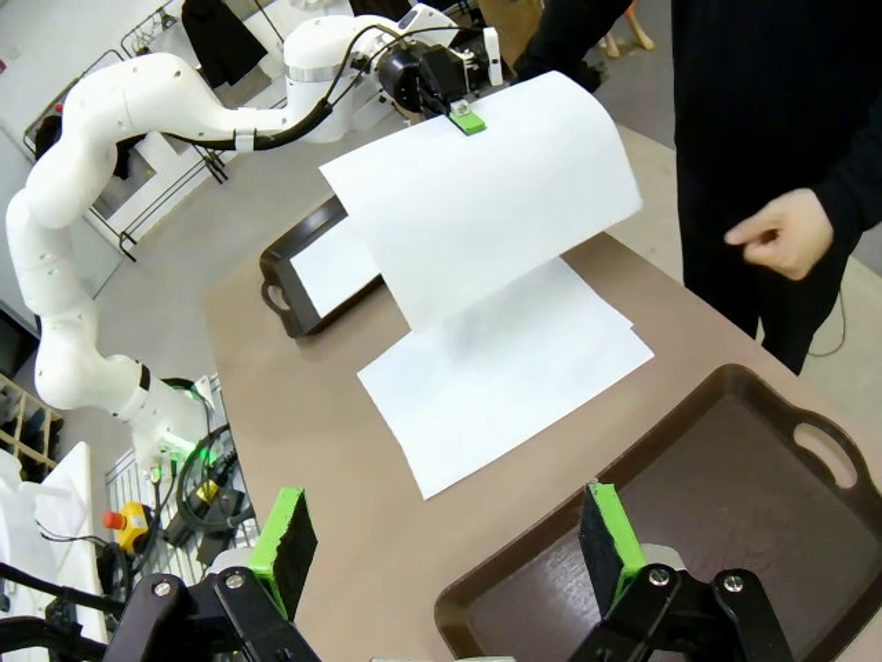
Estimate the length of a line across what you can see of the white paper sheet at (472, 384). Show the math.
Real span: about 30.0 cm
Edges: (393, 431), (608, 305)
Apparent span = sqrt((608 - 393)^2 + (431 - 305)^2) = 249 px
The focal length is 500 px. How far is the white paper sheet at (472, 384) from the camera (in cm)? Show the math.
Depth = focal length * real span / apparent span = 500 * 30.0 / 249 = 60.2 cm
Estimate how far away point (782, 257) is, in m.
0.41
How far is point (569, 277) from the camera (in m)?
0.62
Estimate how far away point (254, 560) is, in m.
0.10
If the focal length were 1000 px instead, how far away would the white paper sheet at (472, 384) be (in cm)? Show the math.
Depth = focal length * real span / apparent span = 1000 * 30.0 / 249 = 120.5 cm
